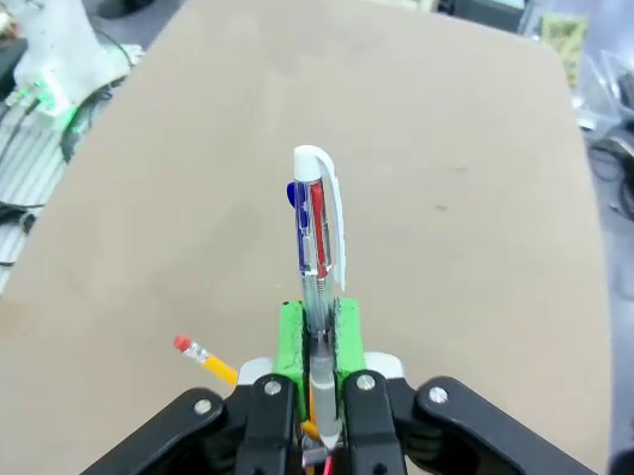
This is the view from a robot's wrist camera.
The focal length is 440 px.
How far back from the lens is pixel 416,448 (millimetres)?
=> Approximately 98 mm.
Along the viewing direction, how far away is pixel 295,22 (millimetres)?
=> It's about 566 mm away.
Can you see whether pixel 569,48 or pixel 288,23 is farther from the camera?
=> Farther: pixel 569,48
What's the camera depth reading for pixel 283,178 (millimetres)?
=> Around 425 mm.
depth from camera for pixel 518,185
I need it in millimetres.
=> Estimated at 432 mm.
Estimate how far from the lens pixel 60,214 is. I need it in millimetres.
=> Pixel 60,214 sits about 399 mm away.
Estimate the real-world distance between pixel 60,214 and pixel 288,23. I need it in millimetres.
=> Roughly 397 mm in a straight line.
